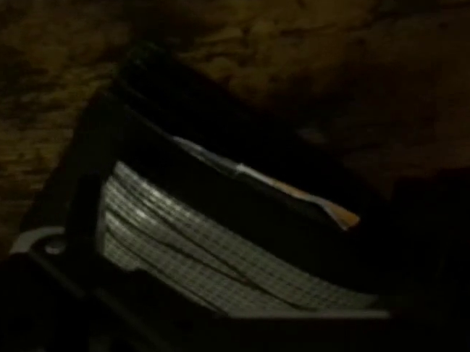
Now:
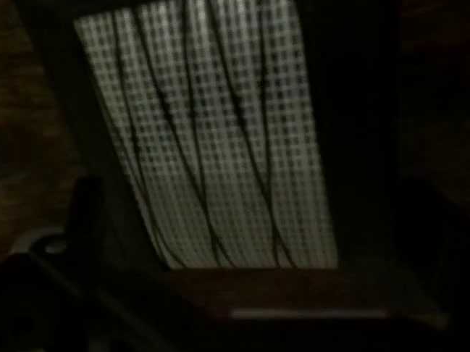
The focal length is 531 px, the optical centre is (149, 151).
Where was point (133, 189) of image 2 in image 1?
hidden
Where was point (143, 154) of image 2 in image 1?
hidden
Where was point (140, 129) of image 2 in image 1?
hidden
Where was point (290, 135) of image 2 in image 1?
hidden
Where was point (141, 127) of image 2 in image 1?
hidden
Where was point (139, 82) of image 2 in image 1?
hidden
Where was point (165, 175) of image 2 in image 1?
hidden
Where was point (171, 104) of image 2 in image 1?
hidden
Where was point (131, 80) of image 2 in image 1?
hidden
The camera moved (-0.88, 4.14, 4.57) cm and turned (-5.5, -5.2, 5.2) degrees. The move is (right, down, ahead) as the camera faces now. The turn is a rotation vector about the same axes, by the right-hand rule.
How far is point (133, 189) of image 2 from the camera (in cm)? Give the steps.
Same point in image 1: hidden, so can't triangulate
Depth ≈ 16.5 cm
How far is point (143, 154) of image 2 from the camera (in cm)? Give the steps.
Same point in image 1: hidden, so can't triangulate
Depth ≈ 15.8 cm
